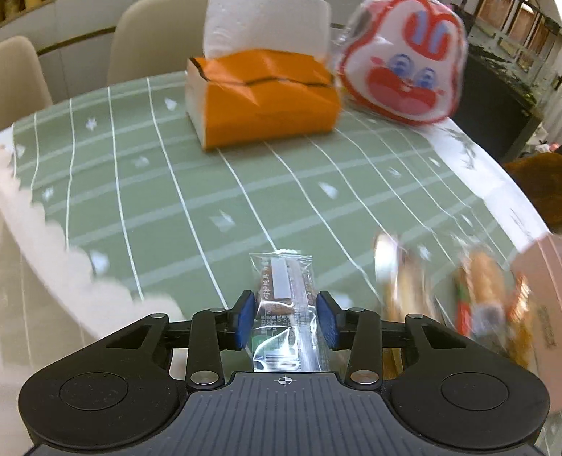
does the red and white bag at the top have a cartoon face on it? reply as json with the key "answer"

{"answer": "yes"}

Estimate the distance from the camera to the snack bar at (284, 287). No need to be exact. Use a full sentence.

From where the picture was taken, the snack bar at (284, 287) is about 15 cm away.

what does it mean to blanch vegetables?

boil briefly, then chill in ice water

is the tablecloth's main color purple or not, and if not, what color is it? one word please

green

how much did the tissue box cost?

i can't tell the price of the tissue box from the photo.

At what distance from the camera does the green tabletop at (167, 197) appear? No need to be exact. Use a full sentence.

The camera is separated from the green tabletop at (167, 197) by 20 cm.

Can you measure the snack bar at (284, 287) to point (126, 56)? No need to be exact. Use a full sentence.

The segment joining the snack bar at (284, 287) and point (126, 56) has a length of 75 cm.

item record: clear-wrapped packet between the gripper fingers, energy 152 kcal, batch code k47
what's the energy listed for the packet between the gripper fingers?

it's listed as 152 kcal.

